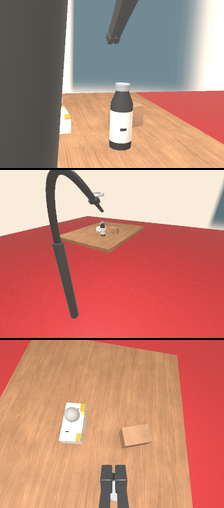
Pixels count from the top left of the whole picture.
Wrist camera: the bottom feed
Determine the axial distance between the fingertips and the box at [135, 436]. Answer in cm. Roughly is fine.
17cm
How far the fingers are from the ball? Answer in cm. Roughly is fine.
21cm
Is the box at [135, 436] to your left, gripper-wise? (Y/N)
N
